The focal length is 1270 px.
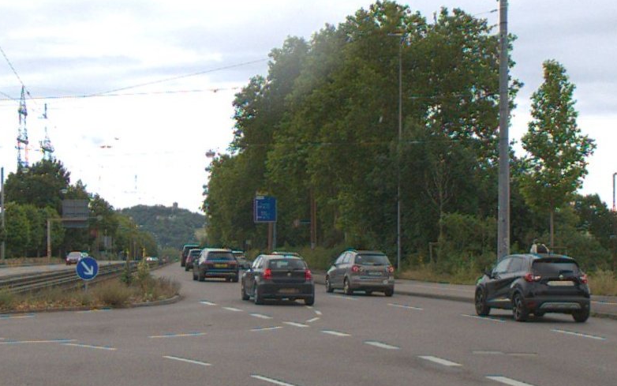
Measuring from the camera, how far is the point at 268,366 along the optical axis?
1777 cm

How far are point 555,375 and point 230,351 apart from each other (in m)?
5.38

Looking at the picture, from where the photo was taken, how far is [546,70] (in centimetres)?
4924

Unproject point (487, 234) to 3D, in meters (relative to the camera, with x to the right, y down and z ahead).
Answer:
(8.08, 1.78, 58.14)

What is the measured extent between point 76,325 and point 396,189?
4460 cm

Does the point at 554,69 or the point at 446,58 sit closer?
the point at 554,69

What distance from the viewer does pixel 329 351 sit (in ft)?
66.3

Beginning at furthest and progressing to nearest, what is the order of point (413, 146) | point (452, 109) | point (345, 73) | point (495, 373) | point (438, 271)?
point (345, 73) > point (452, 109) > point (413, 146) > point (438, 271) > point (495, 373)

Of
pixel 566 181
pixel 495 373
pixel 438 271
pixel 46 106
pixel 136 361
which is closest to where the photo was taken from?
pixel 495 373

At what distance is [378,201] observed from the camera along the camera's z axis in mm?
69892

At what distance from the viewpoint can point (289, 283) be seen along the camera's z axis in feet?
118

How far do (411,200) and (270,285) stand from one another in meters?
29.1

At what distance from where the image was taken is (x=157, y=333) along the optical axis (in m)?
24.1

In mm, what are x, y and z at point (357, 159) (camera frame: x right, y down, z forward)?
(2644, -1735, 70128)

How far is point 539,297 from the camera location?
30055 mm

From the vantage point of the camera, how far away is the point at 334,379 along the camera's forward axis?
16.2m

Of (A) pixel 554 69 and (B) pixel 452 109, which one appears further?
(B) pixel 452 109

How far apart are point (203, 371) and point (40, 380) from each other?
2362 millimetres

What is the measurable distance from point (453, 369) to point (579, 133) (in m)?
32.7

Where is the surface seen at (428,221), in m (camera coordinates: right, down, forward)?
(5.96, 1.36, 63.64)

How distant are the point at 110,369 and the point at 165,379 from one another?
1606 mm

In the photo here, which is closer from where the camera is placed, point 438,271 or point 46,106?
point 46,106

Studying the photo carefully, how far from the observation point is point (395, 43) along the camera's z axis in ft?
227
